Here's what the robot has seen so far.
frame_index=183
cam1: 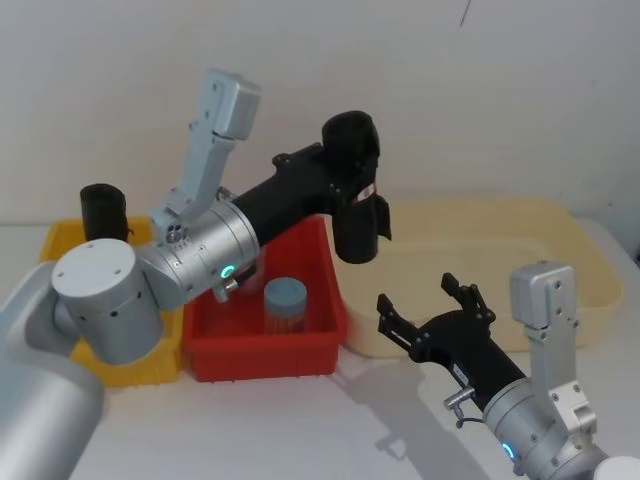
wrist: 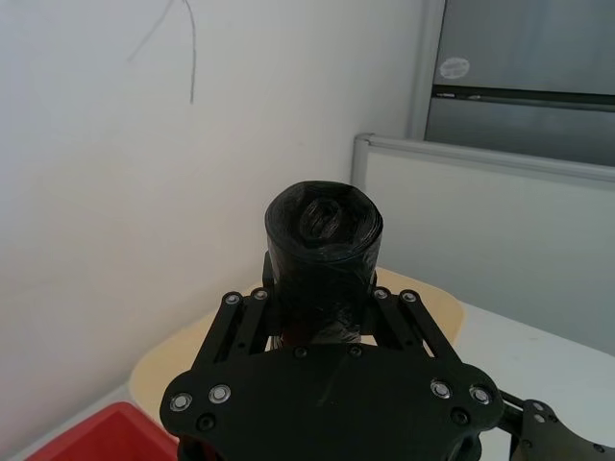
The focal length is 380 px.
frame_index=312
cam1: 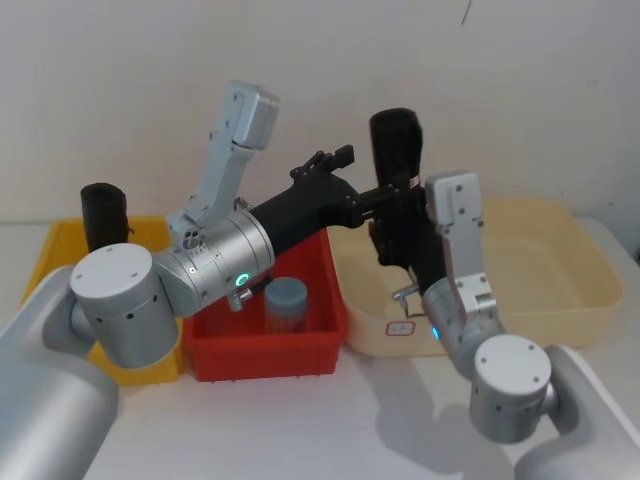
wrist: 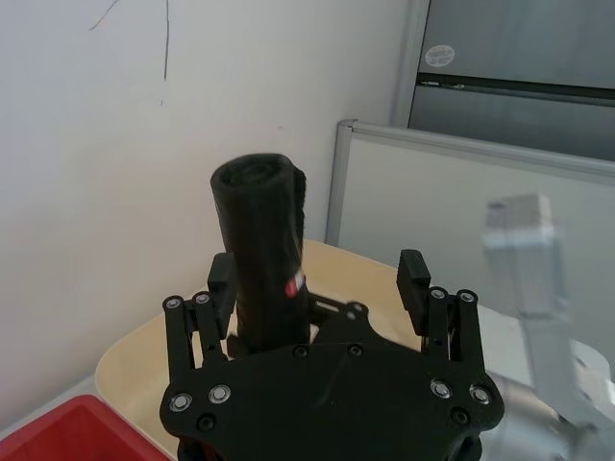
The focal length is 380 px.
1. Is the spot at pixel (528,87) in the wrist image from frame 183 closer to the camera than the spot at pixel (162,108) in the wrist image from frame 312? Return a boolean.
false
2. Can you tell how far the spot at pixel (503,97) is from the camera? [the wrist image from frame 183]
92.8 centimetres
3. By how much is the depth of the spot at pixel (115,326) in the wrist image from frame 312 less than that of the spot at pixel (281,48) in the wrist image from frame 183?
9.2 centimetres
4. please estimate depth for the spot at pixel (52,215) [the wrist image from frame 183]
34.8 centimetres
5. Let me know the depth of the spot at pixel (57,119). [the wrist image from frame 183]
33.2 centimetres
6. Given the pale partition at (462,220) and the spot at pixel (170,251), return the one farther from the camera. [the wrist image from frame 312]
the pale partition at (462,220)
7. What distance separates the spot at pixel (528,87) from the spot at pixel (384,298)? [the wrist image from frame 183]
96.2 centimetres
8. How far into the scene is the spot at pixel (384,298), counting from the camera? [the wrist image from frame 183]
15.5 centimetres
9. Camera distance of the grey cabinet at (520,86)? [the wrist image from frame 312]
88.6 centimetres
